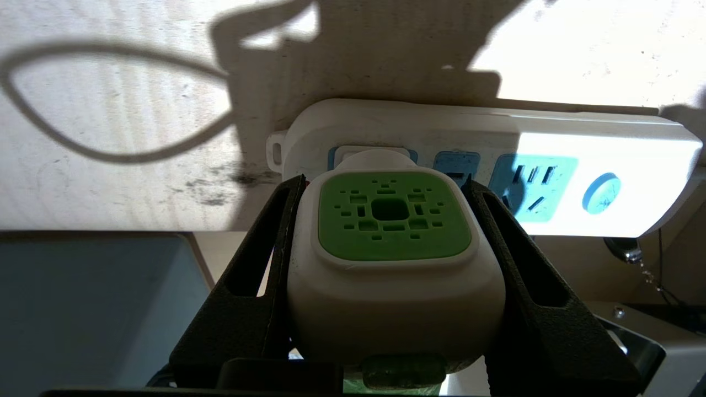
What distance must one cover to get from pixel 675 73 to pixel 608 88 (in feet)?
0.092

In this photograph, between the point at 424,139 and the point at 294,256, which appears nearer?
the point at 294,256

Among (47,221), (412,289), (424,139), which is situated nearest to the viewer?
(412,289)

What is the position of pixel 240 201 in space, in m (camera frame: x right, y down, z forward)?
(-0.060, -0.001, 0.192)

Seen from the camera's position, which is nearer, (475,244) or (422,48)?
(475,244)

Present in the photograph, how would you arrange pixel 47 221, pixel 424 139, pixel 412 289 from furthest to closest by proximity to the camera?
1. pixel 47 221
2. pixel 424 139
3. pixel 412 289

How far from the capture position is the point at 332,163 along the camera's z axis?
0.447 feet

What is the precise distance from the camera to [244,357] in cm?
6.4

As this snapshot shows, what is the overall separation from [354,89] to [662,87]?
13.8cm

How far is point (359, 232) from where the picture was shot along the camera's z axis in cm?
7.9

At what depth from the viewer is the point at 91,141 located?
0.539ft

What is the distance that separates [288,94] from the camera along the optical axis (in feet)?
0.509

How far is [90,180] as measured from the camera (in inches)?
6.98

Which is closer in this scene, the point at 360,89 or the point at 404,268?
the point at 404,268

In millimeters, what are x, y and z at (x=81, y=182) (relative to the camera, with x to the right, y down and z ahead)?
(-136, -10, 178)

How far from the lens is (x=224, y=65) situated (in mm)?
146

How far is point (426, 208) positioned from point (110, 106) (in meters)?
0.147

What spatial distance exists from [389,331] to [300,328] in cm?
1.8

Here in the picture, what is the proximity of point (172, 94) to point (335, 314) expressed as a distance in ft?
0.426

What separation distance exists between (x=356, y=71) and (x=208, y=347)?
0.121 m

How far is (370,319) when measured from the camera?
0.226 ft

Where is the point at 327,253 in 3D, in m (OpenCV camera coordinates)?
(-0.005, 0.010, 0.074)

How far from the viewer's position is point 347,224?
81 mm
